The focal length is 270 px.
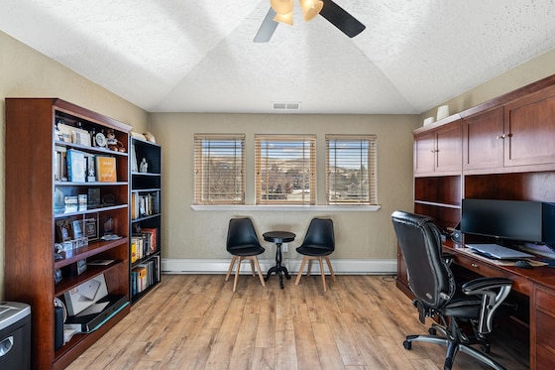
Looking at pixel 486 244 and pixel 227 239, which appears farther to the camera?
pixel 227 239

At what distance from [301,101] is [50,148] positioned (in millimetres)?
2788

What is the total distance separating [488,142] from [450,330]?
161cm

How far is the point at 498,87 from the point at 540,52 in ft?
1.58

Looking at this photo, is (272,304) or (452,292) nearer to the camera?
(452,292)

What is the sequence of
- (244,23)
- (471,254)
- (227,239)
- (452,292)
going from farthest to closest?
(227,239)
(244,23)
(471,254)
(452,292)

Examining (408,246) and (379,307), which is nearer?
(408,246)

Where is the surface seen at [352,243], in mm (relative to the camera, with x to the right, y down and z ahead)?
(1135, 879, 4073)

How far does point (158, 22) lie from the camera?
242 cm

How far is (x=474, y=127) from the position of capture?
2482 millimetres

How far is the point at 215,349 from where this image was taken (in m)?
2.27

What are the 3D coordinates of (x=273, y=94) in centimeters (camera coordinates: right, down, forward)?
(-5, -120, 364)

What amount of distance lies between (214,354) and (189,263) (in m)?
2.08

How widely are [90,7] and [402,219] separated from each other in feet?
9.34

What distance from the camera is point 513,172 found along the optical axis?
6.81 feet

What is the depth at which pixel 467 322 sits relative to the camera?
2.47 meters

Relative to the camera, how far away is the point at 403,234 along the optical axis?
2140mm

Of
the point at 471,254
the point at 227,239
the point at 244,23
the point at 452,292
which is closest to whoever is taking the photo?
the point at 452,292

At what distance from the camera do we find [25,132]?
77.8 inches

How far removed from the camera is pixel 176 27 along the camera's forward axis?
2.54m

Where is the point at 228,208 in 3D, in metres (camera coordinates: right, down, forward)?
(-0.72, 0.35, 4.07)

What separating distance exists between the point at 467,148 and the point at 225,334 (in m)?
2.87

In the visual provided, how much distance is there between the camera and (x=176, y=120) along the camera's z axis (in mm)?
4144
